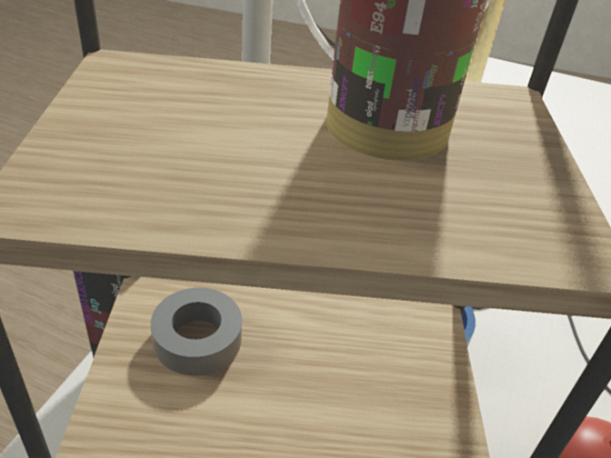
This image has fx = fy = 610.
Estimate depth: the spot at (469, 333).
about 61.0 cm
Say whether the spot at (553, 137) sits closer to the lens than the spot at (313, 213) does. True or false?
false
Checking: how far is the spot at (553, 137) from the spot at (102, 346)?
about 29.4 cm
Which one's further back, the spot at (608, 427) or the spot at (441, 238)?
the spot at (608, 427)
Which of the spot at (102, 346) and the spot at (79, 318) is at the greater distance from the camera?
the spot at (79, 318)
How far apart, point to point, are the spot at (469, 333) and the spot at (441, 238)?
about 40.8 cm
